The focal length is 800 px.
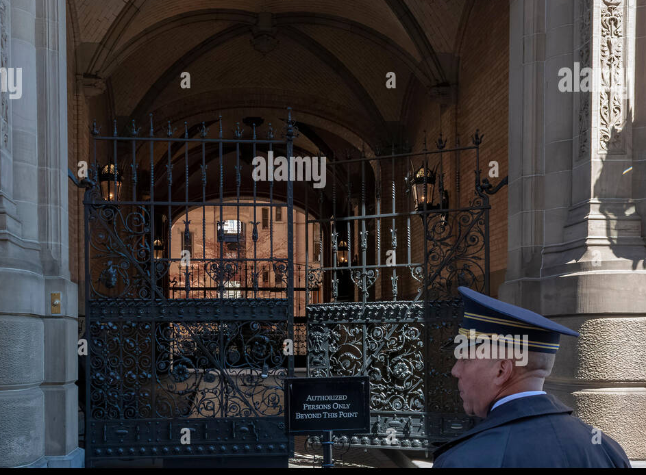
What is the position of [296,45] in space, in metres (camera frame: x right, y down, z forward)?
(-0.66, -4.73, 19.50)

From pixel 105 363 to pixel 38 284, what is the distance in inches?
52.9

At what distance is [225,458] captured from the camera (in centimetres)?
831

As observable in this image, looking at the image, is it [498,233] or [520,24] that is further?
[498,233]

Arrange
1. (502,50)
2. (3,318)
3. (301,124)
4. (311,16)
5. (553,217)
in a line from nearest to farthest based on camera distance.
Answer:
(3,318)
(553,217)
(502,50)
(311,16)
(301,124)

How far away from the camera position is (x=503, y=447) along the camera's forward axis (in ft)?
8.21

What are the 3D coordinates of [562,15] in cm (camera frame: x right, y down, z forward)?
(247, -229, 825)

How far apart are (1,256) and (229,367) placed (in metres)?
2.80

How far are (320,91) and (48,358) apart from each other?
14591mm

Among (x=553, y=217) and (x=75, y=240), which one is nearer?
(x=553, y=217)

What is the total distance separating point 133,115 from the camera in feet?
63.1

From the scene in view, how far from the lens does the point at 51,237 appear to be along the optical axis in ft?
25.6

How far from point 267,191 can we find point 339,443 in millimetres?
28011

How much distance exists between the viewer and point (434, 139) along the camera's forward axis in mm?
16946

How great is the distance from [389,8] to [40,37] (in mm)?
8746

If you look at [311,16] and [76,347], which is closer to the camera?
[76,347]

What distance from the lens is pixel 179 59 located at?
18980 millimetres

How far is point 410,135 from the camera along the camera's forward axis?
19.5m

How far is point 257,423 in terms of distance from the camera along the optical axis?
8.35m

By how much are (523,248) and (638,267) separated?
1.30m

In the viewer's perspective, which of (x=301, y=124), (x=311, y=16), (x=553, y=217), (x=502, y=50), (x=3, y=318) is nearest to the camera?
(x=3, y=318)

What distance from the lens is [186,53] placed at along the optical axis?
1884 centimetres

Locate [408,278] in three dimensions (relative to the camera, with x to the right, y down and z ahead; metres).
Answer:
(1.97, 0.94, 18.66)
